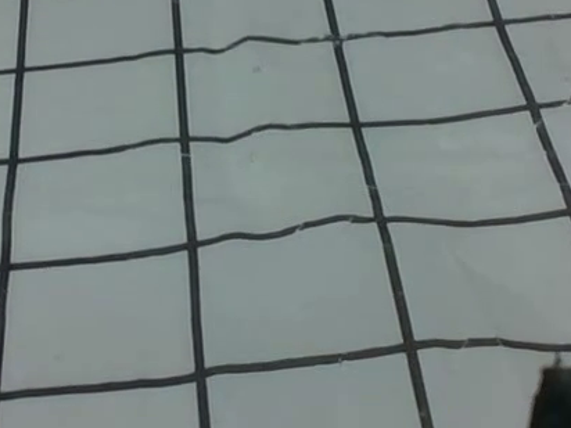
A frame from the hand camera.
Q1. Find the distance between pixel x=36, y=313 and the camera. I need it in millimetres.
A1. 304 mm

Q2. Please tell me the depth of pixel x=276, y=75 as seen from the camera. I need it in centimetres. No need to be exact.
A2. 36 cm

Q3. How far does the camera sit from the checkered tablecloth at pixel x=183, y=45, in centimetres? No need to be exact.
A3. 37 cm

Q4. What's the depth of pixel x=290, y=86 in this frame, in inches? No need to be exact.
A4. 14 in

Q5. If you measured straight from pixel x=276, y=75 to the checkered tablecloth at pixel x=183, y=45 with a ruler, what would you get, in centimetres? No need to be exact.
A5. 3 cm

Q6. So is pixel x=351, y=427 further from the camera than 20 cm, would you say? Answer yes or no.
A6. yes

